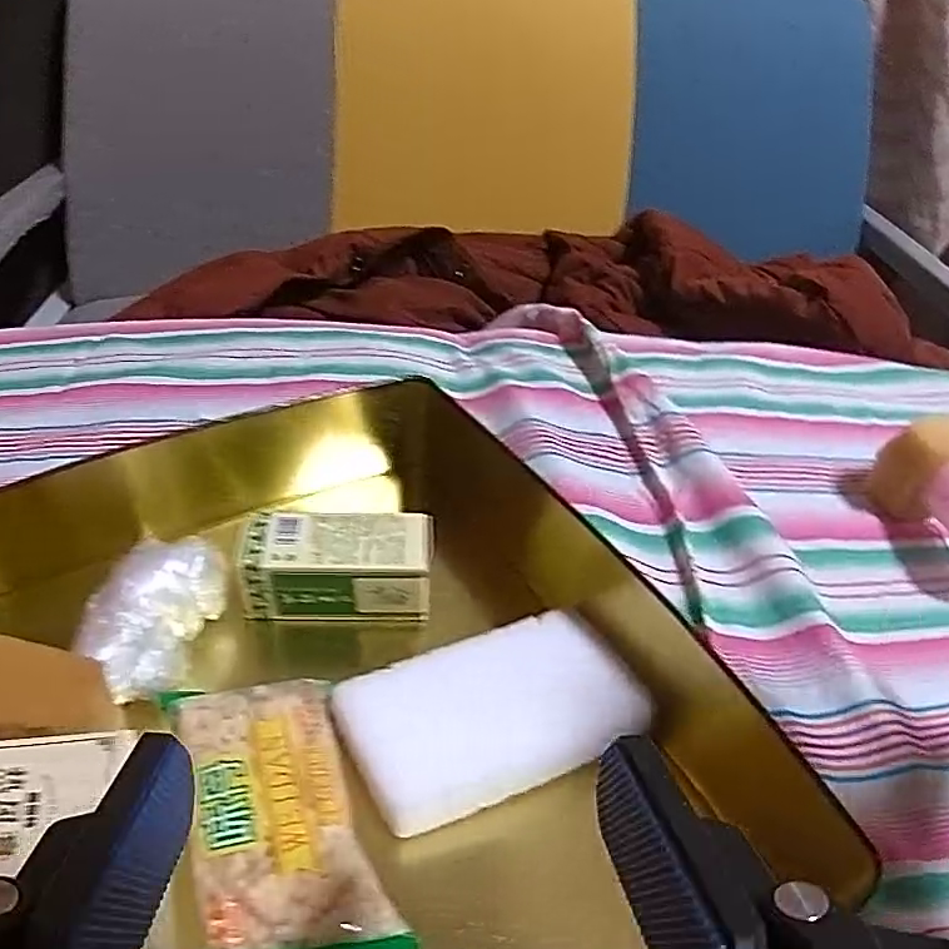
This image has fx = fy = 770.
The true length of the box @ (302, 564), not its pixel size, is 7.0 cm.
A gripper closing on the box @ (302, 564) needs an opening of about 4.0 cm.
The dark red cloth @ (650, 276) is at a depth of 74.3 cm.
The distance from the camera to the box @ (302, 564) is 27.9 cm.
